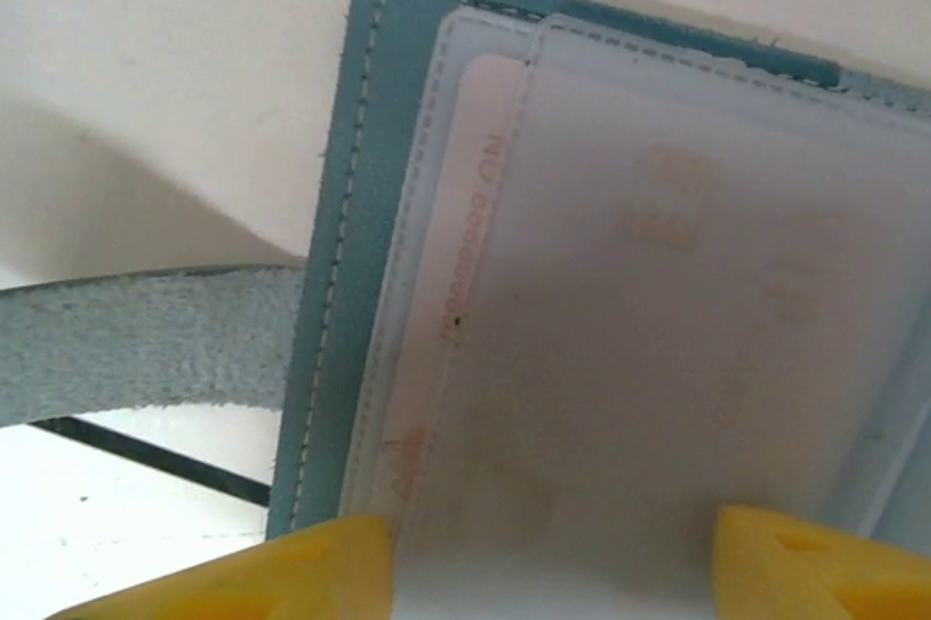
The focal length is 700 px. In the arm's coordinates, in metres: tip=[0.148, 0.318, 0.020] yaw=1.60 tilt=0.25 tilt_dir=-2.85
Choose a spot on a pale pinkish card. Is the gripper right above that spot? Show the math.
Pale pinkish card: pixel (677, 302)
Where the gripper would land: (551, 535)
Gap right in the image ≈ 0.017 m
Gap up in the image ≈ 0.033 m
Image right, in the arm's axes = (cos(yaw), sin(yaw)) = (cos(1.60), sin(1.60)) = (-0.029, 1.000)
Image up, in the arm's axes = (-sin(yaw), cos(yaw)) = (-1.000, -0.029)
Move = gap right × image right + gap up × image up = 0.017 × (-0.029, 1.000) + 0.033 × (-1.000, -0.029) = (-0.033, 0.016) m
Goal = tip + move = (0.148, 0.318) + (-0.033, 0.016) = (0.115, 0.334) m
Distance to move = √((-0.033)² + 0.016²) = 0.037 m
Lined up (within 0.02 m)? 0.037 ≥ 0.02, so no
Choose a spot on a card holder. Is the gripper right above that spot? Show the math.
Card holder: pixel (350, 214)
Where the gripper would land: (551, 535)
Gap right in the image ≈ -0.025 m
Gap up in the image ≈ 0.044 m
Image right, in the arm's axes = (cos(yaw), sin(yaw)) = (cos(1.60), sin(1.60)) = (-0.029, 1.000)
Image up, in the arm's axes = (-sin(yaw), cos(yaw)) = (-1.000, -0.029)
Move = gap right × image right + gap up × image up = -0.025 × (-0.029, 1.000) + 0.044 × (-1.000, -0.029) = (-0.043, -0.026) m
Goal = tip + move = (0.148, 0.318) + (-0.043, -0.026) = (0.105, 0.292) m
Distance to move = √((-0.043)² + (-0.026)²) = 0.050 m
Lined up (within 0.02 m)? 0.050 ≥ 0.02, so no
